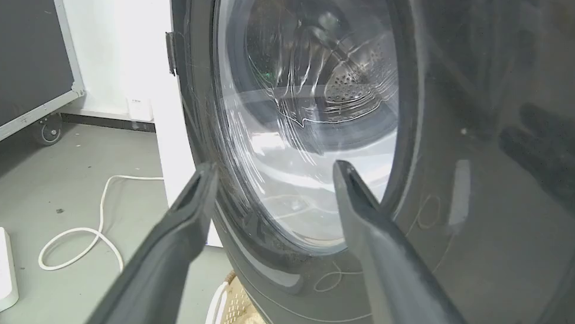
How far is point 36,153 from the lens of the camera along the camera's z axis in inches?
39.94

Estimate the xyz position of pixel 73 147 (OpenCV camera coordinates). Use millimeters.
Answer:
(-808, -54, 1059)

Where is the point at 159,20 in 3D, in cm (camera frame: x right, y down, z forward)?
(-18.5, -20.5, 40.5)

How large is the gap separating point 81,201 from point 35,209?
0.121 meters

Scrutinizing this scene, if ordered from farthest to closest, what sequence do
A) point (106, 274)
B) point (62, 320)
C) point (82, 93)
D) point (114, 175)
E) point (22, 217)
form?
point (82, 93), point (114, 175), point (22, 217), point (106, 274), point (62, 320)

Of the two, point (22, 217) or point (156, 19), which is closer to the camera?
point (156, 19)

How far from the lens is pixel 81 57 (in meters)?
1.052

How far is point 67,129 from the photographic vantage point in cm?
117.3

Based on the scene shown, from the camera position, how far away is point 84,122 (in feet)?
3.939

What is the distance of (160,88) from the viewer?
47.3 centimetres

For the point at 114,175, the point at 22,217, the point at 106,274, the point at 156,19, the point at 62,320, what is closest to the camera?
the point at 156,19

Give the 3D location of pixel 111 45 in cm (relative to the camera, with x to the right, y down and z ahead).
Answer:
(-64.3, -42.3, 101.6)

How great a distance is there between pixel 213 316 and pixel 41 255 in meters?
0.537

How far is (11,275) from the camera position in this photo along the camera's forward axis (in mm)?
582

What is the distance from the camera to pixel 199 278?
63.8 cm

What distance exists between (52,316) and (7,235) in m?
0.296

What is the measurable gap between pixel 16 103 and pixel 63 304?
0.678m

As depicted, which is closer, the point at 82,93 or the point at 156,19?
the point at 156,19

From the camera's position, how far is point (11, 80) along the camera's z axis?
2.708 ft

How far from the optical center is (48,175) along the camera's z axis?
0.914 meters

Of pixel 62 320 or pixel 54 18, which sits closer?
pixel 62 320

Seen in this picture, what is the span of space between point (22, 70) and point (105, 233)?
24.29 inches

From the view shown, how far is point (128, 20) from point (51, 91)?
1.219ft
